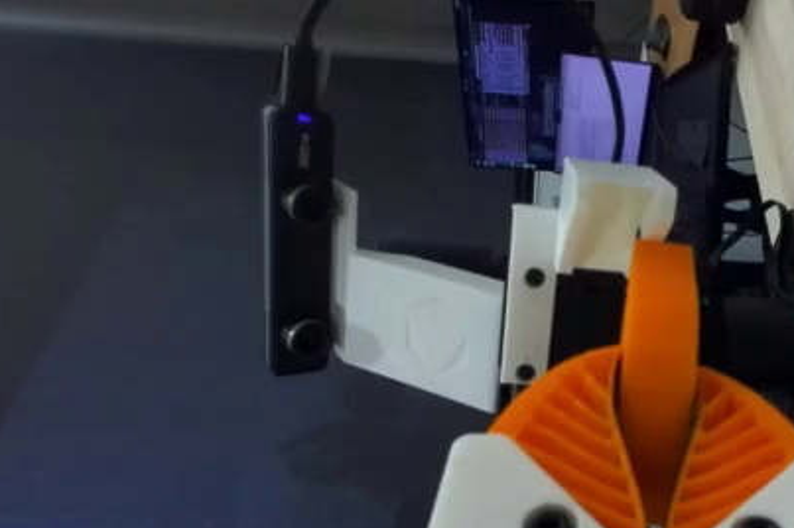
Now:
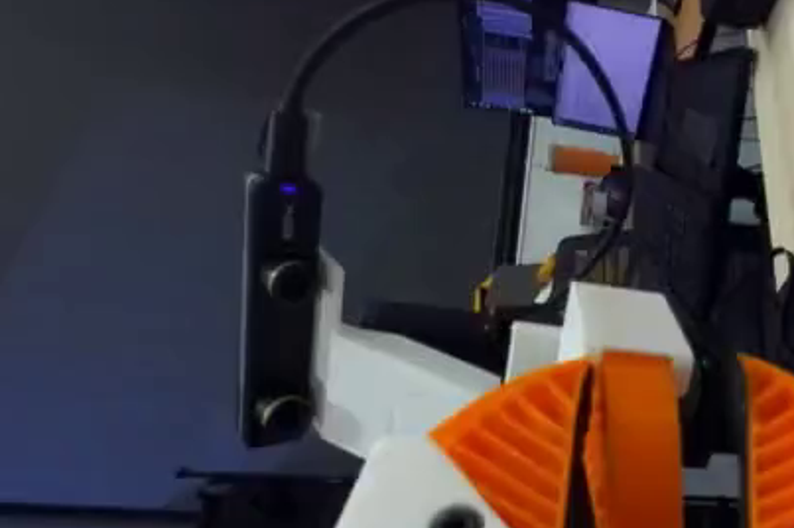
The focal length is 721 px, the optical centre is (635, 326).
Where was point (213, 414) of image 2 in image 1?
[237, 483]
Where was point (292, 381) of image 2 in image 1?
[314, 307]
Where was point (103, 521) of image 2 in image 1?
out of view
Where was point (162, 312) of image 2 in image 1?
[185, 385]
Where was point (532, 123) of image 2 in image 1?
[536, 178]
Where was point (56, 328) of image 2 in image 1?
[83, 407]
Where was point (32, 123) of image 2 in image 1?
[60, 214]
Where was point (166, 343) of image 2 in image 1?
[189, 415]
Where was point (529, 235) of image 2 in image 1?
hidden
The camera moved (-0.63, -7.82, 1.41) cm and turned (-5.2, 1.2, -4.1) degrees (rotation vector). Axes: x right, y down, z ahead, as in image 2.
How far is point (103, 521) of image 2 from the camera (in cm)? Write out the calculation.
In image 1: out of view, so can't triangulate
Depth: about 199.1 cm
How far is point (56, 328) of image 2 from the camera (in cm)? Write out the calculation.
In image 1: (83, 407)
Lens distortion: small
Without the rotation = (83, 407) rotated by (5.2, -1.2, 4.1) degrees = (59, 301)
Parallax in y = 301 - 328 = -27 px
Pixels from centre = 301 - 326 = -25 px
Depth = (focal length * move down - pixels from centre * move ahead) / parallax = (721 * (-7.82) - (-25) * 1.41) / (-27) = (-5638.22 - (-35.25)) / (-27) = -5602.97 / (-27) = 207.5 cm
